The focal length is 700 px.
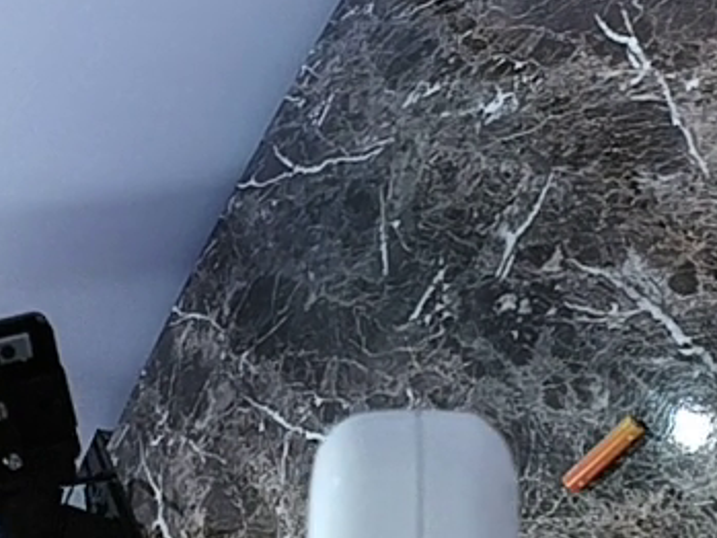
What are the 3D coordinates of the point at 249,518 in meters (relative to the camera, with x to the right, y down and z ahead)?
(-0.082, 0.185, 0.497)

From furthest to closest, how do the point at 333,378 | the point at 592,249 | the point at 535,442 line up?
the point at 333,378, the point at 592,249, the point at 535,442

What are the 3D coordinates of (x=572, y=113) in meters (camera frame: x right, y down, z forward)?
(0.132, -0.095, 0.413)

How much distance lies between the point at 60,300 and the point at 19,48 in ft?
0.94

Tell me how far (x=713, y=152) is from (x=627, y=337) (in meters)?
0.10

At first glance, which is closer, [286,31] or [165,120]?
[165,120]

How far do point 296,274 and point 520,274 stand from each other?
0.823 ft

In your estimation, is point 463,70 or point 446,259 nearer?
point 446,259

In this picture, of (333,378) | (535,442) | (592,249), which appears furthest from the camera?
(333,378)

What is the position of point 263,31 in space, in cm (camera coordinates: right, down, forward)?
(-11.9, -29.1, 83.1)

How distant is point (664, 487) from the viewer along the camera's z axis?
26.8 cm

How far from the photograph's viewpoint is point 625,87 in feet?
1.26

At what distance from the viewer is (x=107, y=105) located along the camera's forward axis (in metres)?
0.75

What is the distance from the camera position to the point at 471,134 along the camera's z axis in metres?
0.49

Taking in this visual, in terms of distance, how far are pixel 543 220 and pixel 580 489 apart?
0.528ft

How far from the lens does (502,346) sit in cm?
37.9

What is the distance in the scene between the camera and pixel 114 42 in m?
0.75

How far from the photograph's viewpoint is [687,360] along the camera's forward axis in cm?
28.5

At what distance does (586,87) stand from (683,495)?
257mm

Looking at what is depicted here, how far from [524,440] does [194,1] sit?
664 millimetres

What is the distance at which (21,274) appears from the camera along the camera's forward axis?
732 mm

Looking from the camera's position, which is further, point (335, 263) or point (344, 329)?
point (335, 263)

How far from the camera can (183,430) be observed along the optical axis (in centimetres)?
64.7
